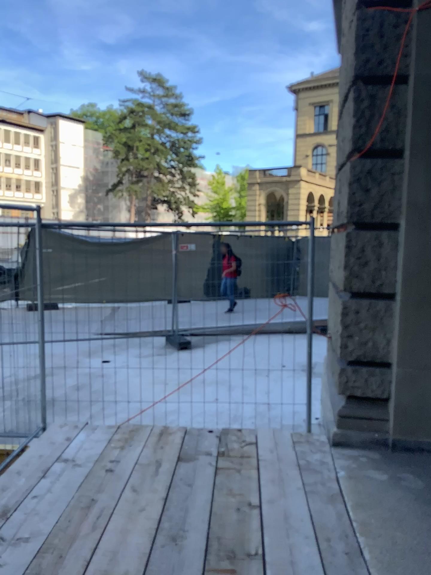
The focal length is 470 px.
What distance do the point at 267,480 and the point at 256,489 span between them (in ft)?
0.46

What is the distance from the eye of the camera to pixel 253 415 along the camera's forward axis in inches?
193

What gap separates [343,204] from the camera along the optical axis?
11.4 feet

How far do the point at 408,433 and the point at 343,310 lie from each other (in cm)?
99

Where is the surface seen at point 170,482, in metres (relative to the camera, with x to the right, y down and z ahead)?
(-0.28, 1.28, 3.01)

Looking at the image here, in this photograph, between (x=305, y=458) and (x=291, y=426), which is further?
(x=291, y=426)

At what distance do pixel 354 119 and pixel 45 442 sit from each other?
10.8ft

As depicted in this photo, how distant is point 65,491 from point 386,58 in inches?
140

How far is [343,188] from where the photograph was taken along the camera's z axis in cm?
348

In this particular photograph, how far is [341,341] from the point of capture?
3559mm

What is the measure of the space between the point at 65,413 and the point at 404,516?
9.07 feet

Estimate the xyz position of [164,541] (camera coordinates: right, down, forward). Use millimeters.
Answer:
(-260, 1333, 2434)

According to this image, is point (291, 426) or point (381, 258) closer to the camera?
point (381, 258)

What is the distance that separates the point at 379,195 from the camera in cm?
338

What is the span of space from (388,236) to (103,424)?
2666 mm

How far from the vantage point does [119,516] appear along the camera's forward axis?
104 inches

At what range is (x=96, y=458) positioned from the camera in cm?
332

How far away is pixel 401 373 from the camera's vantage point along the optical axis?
3.36m

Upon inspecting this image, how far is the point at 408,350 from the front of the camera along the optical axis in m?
3.30

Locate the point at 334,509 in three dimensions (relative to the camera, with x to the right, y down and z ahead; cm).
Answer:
(69, 131, 272)
